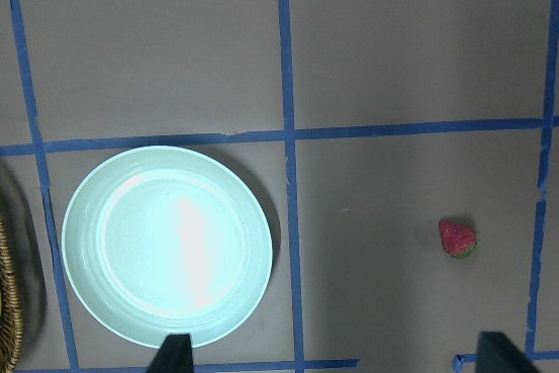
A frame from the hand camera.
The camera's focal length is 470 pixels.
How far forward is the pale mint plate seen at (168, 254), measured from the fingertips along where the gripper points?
0.296 meters
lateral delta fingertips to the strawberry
0.129 meters right
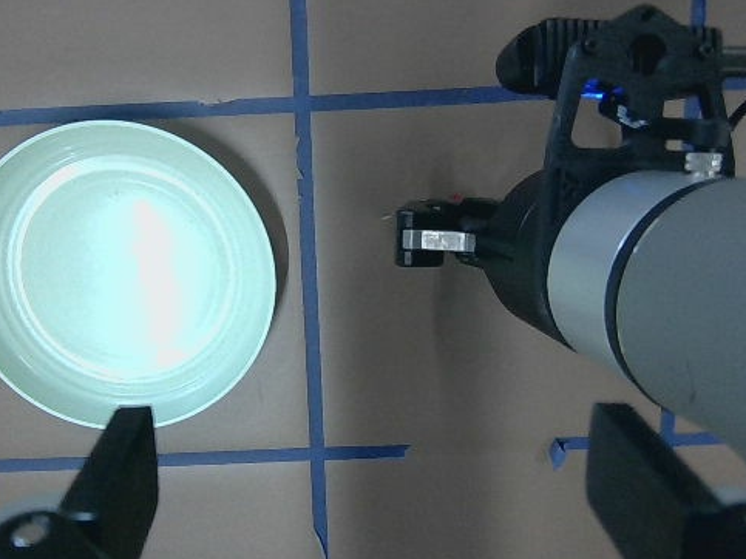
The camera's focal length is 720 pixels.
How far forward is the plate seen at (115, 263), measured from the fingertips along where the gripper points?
0.297 meters
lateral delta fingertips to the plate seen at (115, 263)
0.147 meters left
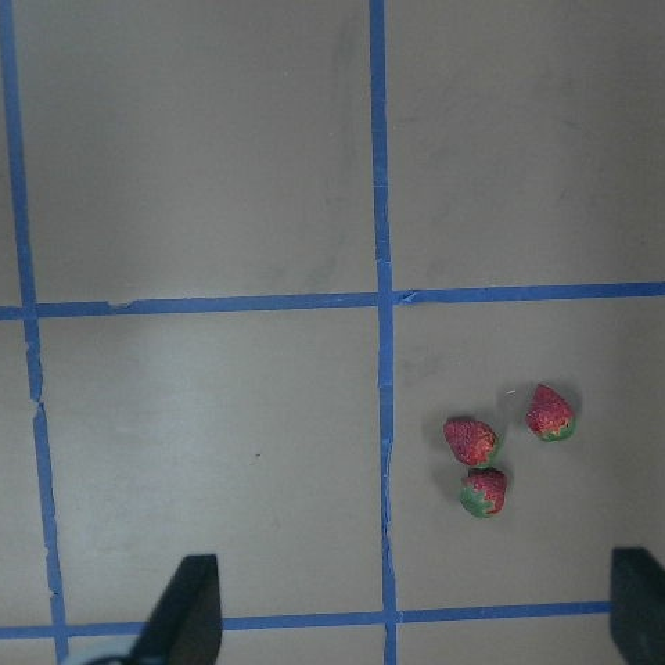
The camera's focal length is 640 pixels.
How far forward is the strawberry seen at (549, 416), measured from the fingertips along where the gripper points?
0.274 meters
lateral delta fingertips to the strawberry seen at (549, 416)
0.111 meters right
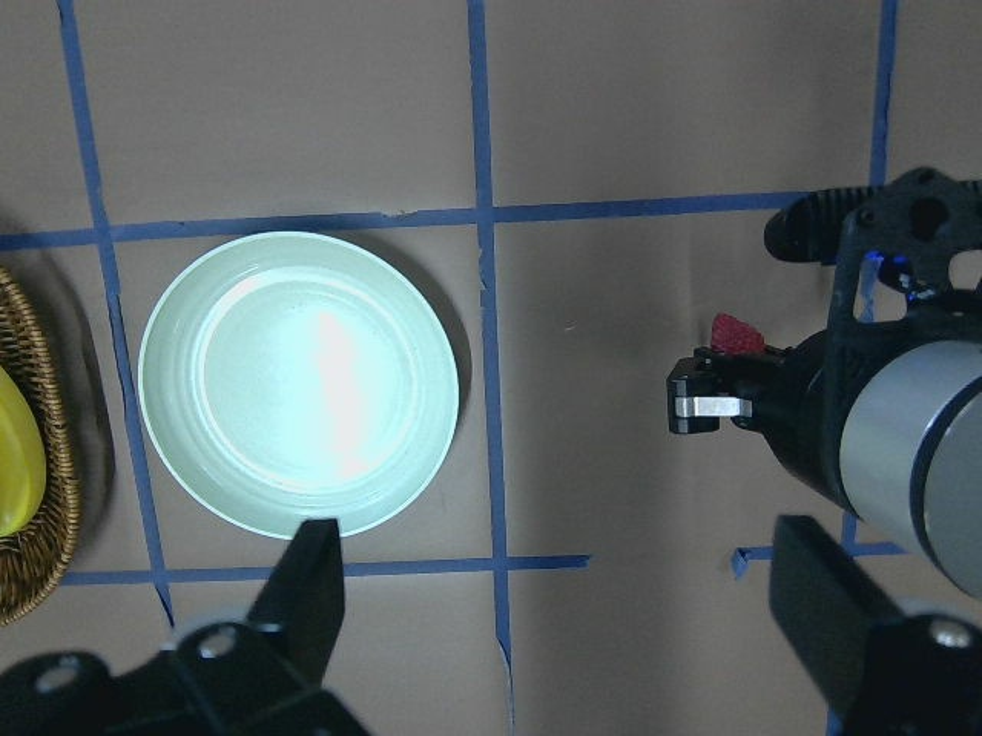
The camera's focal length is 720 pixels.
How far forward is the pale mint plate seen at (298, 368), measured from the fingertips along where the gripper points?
0.295 meters
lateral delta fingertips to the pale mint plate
0.148 meters left
